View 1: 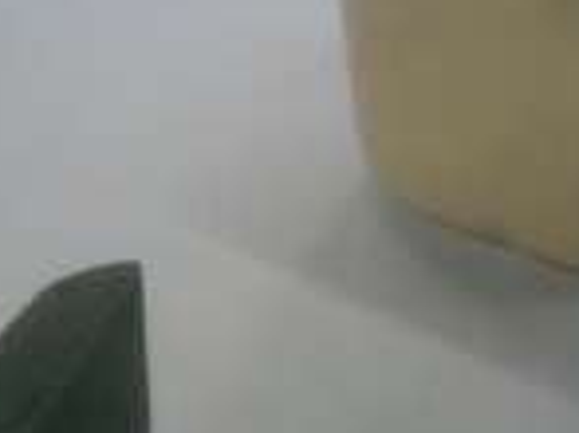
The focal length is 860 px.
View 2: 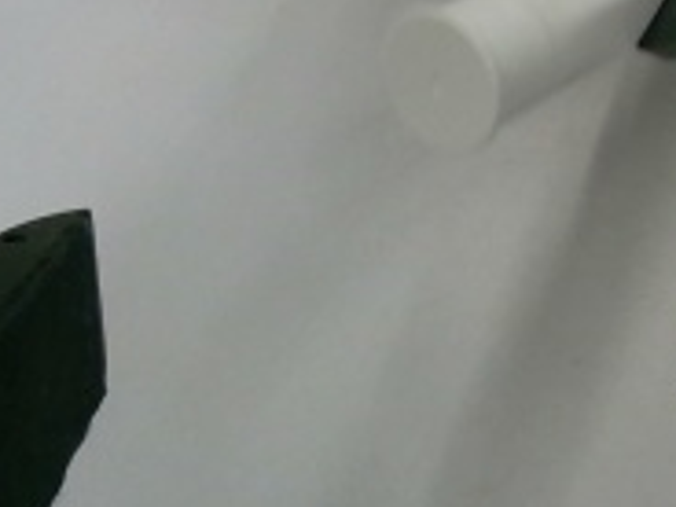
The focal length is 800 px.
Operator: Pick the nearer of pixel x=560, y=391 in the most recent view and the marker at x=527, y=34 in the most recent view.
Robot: The marker at x=527, y=34 in the most recent view is in front.
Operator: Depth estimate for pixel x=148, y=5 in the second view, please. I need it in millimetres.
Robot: Estimated at 284 millimetres.
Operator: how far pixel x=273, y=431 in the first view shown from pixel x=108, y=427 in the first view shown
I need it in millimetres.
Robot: I'd say 117 millimetres.
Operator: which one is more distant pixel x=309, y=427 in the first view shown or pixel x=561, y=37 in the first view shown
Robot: Pixel x=309, y=427 in the first view shown sits farther back.
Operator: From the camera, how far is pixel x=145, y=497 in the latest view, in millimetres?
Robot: Somewhere near 205 millimetres.
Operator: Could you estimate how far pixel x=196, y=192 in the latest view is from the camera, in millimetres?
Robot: 243 millimetres or so.
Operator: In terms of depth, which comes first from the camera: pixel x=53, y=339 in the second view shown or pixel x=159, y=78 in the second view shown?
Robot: The closer one is pixel x=53, y=339 in the second view shown.
